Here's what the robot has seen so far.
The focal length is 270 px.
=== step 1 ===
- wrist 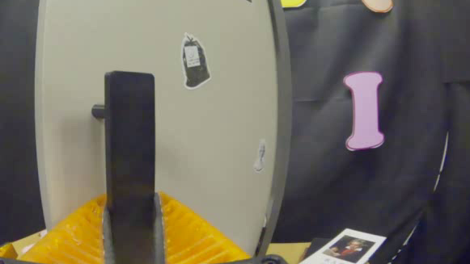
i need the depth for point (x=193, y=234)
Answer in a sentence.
Point (x=193, y=234) sits about 0.105 m away.
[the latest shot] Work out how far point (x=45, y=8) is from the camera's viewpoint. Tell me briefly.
Roughly 0.093 m from the viewpoint.
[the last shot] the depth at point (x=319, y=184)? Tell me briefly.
0.931 m from the camera.
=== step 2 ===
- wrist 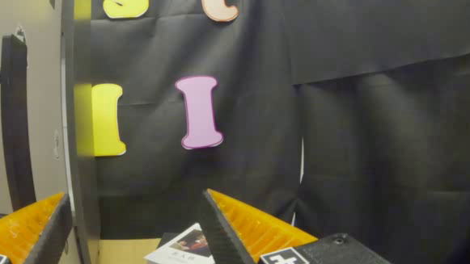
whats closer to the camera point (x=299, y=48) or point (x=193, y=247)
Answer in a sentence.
Point (x=193, y=247) is the nearer one.
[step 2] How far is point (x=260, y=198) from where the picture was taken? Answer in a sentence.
The camera is 1.037 m from point (x=260, y=198).
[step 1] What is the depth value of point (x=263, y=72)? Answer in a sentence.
It's roughly 0.363 m from the lens.
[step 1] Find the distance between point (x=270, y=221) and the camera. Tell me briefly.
Maybe 0.442 m.
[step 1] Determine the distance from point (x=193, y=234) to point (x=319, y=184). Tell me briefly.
approx 0.910 m
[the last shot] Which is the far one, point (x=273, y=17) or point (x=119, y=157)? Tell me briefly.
point (x=273, y=17)
